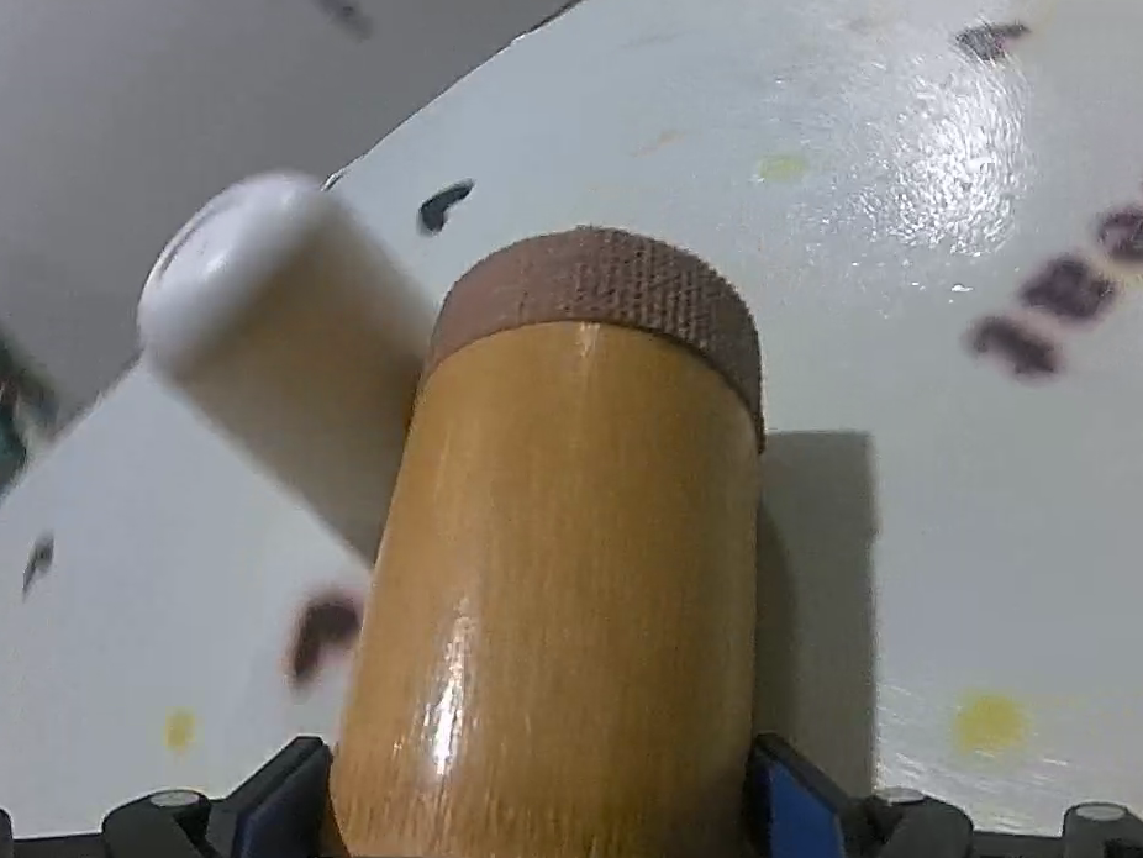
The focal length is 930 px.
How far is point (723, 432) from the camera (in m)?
0.150
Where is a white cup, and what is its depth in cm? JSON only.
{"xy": [283, 332], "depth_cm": 19.4}
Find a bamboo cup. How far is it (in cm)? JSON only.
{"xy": [554, 604], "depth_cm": 12.6}
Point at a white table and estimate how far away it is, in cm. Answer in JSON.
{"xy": [1036, 258], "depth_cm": 20.1}
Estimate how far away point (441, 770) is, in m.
0.117
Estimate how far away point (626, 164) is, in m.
0.317
